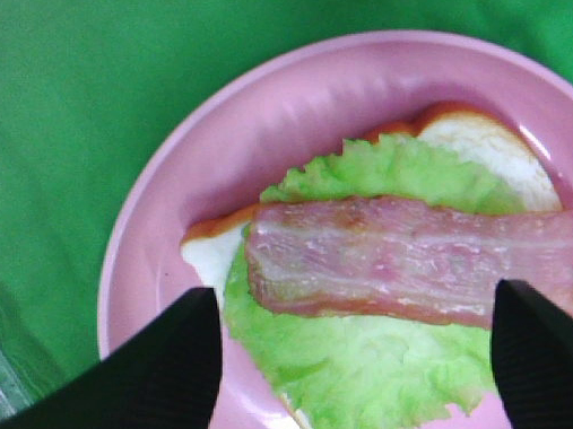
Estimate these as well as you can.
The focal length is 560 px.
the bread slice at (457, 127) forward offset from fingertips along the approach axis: 9 cm
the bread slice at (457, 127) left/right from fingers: Right: 4 cm
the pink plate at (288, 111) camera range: 21 cm
